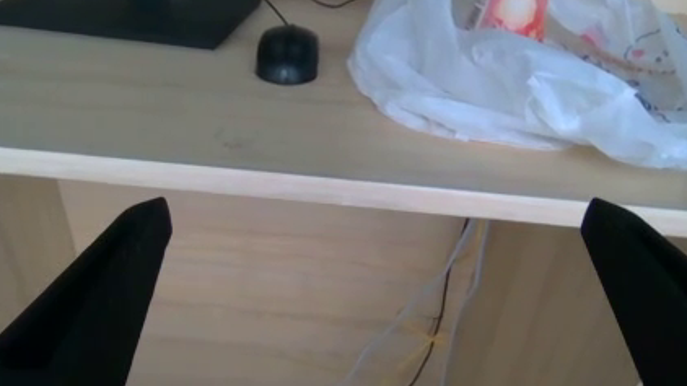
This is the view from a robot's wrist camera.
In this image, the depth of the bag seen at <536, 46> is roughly 32.2 cm.
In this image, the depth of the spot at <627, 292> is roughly 11.0 cm.
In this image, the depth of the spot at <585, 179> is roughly 34.4 cm.
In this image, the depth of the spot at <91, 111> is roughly 36.7 cm.
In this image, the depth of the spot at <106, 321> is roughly 9.1 cm.
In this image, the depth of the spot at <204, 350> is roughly 109.0 cm.
